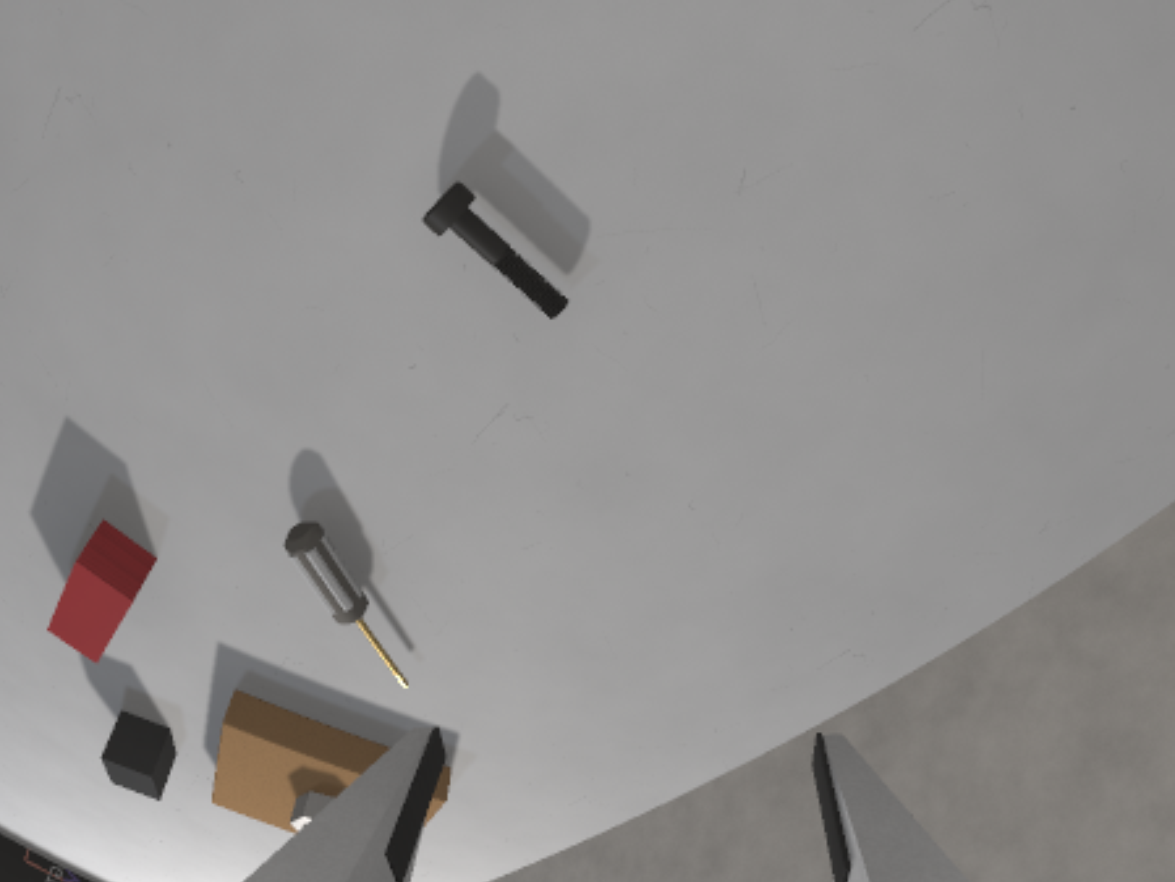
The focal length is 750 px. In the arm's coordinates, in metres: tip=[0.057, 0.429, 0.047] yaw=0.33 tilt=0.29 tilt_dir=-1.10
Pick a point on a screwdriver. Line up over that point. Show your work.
Screwdriver: at (333, 582)
Spot straight below the gripper: (631, 376)
Offset right in the image: about -0.120 m
Offset up in the image: about -0.075 m
Image right, in the arm's axes = (cos(yaw), sin(yaw)) = (cos(0.33), sin(0.33)) = (0.946, 0.324)
Image up, in the arm's axes = (-sin(yaw), cos(yaw)) = (-0.324, 0.946)
Move = offset right * image right + offset up * image up = -0.120 * (0.946, 0.324) + (-0.075) * (-0.324, 0.946) = (-0.089, -0.110) m
Target = tip + move = (0.057, 0.429) + (-0.089, -0.110) = (-0.032, 0.319) m
Length of the move = sqrt((-0.089)^2 + (-0.110)^2) = 0.141 m
Lined up before the move (within 0.02 m)? 0.141 >= 0.02, so no
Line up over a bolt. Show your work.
Bolt: at (490, 247)
Spot straight below the gripper: (631, 376)
Offset right in the image: about -0.037 m
Offset up in the image: about 0.051 m
Image right, in the arm's axes = (cos(yaw), sin(yaw)) = (cos(0.33), sin(0.33)) = (0.946, 0.324)
Image up, in the arm's axes = (-sin(yaw), cos(yaw)) = (-0.324, 0.946)
Move = offset right * image right + offset up * image up = -0.037 * (0.946, 0.324) + 0.051 * (-0.324, 0.946) = (-0.052, 0.036) m
Target = tip + move = (0.057, 0.429) + (-0.052, 0.036) = (0.005, 0.465) m
Length of the move = sqrt((-0.052)^2 + 0.036^2) = 0.063 m
Lined up before the move (within 0.02 m)? 0.063 >= 0.02, so no
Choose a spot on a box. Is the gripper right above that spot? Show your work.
Box: at (289, 762)
Spot straight below the gripper: (631, 376)
Offset right in the image: about -0.196 m
Offset up in the image: about -0.209 m
Image right, in the arm's axes = (cos(yaw), sin(yaw)) = (cos(0.33), sin(0.33)) = (0.946, 0.324)
Image up, in the arm's axes = (-sin(yaw), cos(yaw)) = (-0.324, 0.946)
Move = offset right * image right + offset up * image up = -0.196 * (0.946, 0.324) + (-0.209) * (-0.324, 0.946) = (-0.118, -0.261) m
Target = tip + move = (0.057, 0.429) + (-0.118, -0.261) = (-0.061, 0.168) m
Length of the move = sqrt((-0.118)^2 + (-0.261)^2) = 0.286 m
Lined up (within 0.02 m)? 0.286 >= 0.02, so no
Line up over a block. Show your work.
Block: at (100, 590)
Spot straight below the gripper: (631, 376)
Offset right in the image: about -0.235 m
Offset up in the image: about -0.070 m
Image right, in the arm's axes = (cos(yaw), sin(yaw)) = (cos(0.33), sin(0.33)) = (0.946, 0.324)
Image up, in the arm's axes = (-sin(yaw), cos(yaw)) = (-0.324, 0.946)
Move = offset right * image right + offset up * image up = -0.235 * (0.946, 0.324) + (-0.070) * (-0.324, 0.946) = (-0.200, -0.142) m
Target = tip + move = (0.057, 0.429) + (-0.200, -0.142) = (-0.143, 0.287) m
Length of the move = sqrt((-0.200)^2 + (-0.142)^2) = 0.245 m
Lined up before the move (within 0.02 m)? 0.245 >= 0.02, so no
